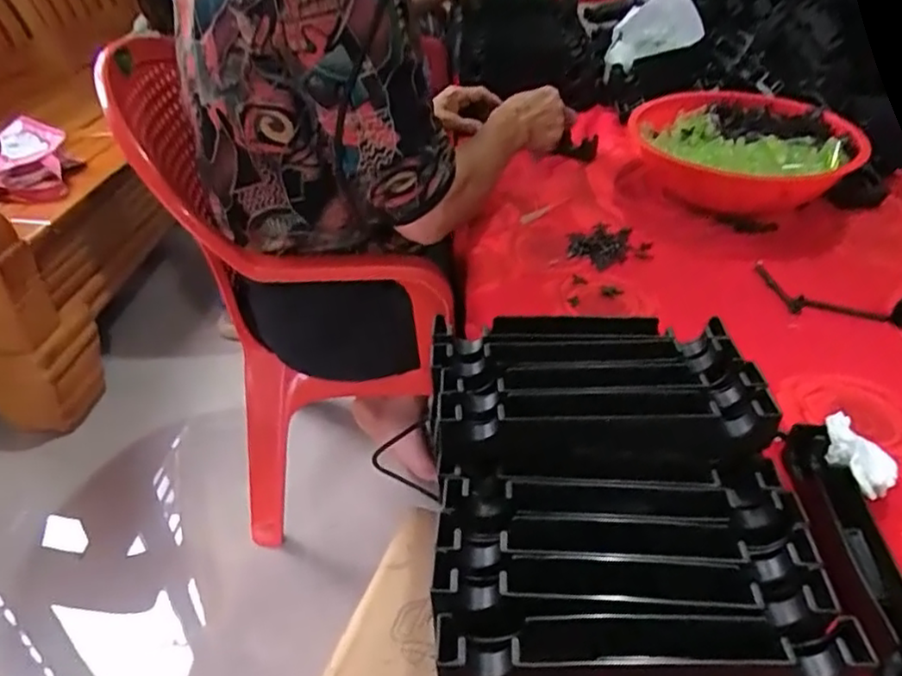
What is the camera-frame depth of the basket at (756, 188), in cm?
85.7
